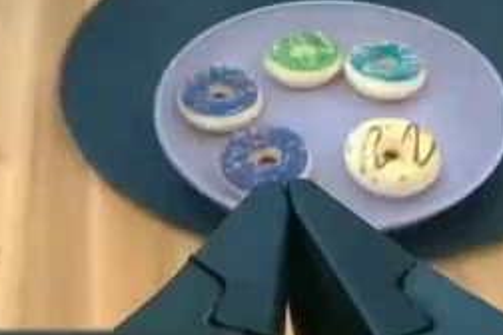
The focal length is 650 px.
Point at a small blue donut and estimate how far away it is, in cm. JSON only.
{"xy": [268, 154], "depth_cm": 34.7}
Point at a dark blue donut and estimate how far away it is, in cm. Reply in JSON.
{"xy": [218, 92], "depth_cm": 38.7}
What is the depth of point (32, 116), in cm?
42.1
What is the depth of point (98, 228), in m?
0.34
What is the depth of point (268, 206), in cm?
9.3
